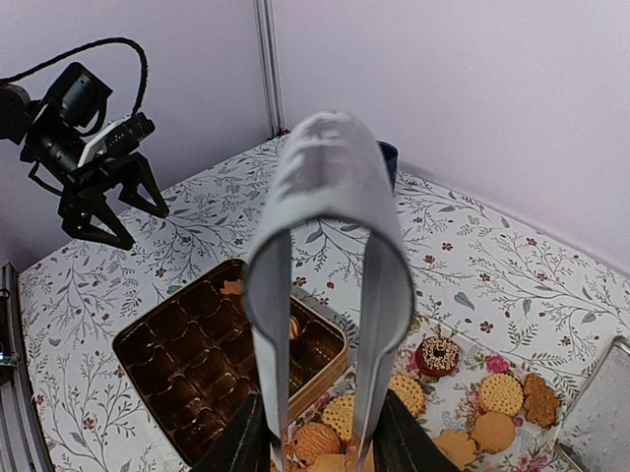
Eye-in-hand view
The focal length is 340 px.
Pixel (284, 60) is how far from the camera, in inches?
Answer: About 28.6 in
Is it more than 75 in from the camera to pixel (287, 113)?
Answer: No
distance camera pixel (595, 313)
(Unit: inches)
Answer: About 12.9 in
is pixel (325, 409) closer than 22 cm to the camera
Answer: No
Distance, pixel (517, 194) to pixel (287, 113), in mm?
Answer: About 574 mm
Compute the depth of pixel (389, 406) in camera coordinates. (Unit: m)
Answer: About 0.079 m
